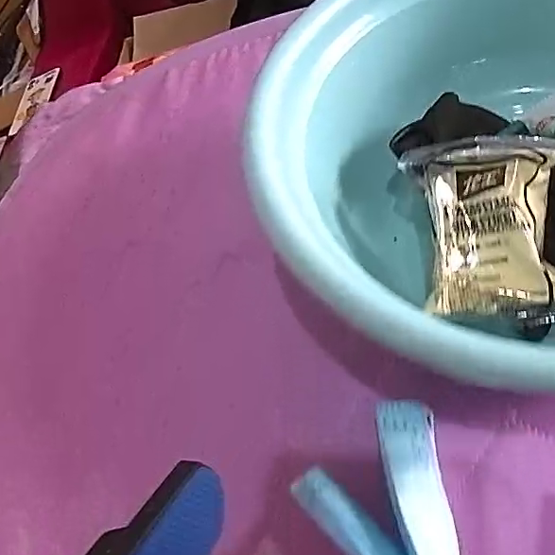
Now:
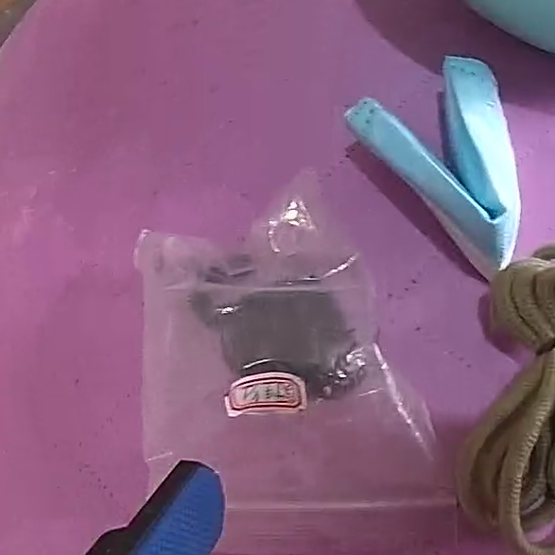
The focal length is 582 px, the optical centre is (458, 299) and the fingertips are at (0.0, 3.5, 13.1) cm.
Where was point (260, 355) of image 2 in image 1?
out of view
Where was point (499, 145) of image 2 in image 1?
[434, 521]
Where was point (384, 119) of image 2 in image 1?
[326, 504]
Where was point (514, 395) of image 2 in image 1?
out of view
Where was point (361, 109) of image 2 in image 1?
[305, 484]
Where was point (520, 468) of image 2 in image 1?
out of view
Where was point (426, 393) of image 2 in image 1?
out of view
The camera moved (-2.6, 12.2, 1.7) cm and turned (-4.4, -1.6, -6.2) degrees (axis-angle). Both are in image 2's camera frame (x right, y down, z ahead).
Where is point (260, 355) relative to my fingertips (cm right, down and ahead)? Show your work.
Match in image 1: out of view, so can't triangulate
Depth by eye ≈ 19.5 cm
Right of the camera ≈ -6.9 cm
Down from the camera ≈ 1.9 cm
From the fingertips = (right, down, depth) - fingertips = (-6.9, 1.9, 19.5) - (0.0, 3.5, 13.1) = (-6.9, -1.6, 6.4) cm
Between the fingers? no
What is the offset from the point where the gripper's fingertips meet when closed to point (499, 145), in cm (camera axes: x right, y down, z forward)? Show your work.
Match in image 1: (434, 521)
Lens distortion: noticeable, but triangulation still works here
With the camera's turn undone = (434, 521) rotated by (4.4, 1.6, 6.2) degrees = (430, 468)
Disparity in y = 468 - 145 = 323 px
Pixels from centre = 468 - 299 = 169 px
Depth = (focal length × move down - pixels from centre × move ahead) / disparity = (582 × 12.2 - 169 × 1.7) / 323 = (7100.4 - 287.3) / 323 = 6813.1 / 323 = 21.1 cm
Right of the camera ≈ 1.5 cm
Down from the camera ≈ -5.8 cm
From the fingertips = (right, down, depth) - fingertips = (1.5, -5.8, 21.1) - (0.0, 3.5, 13.1) = (1.5, -9.3, 8.0) cm
Between the fingers? no
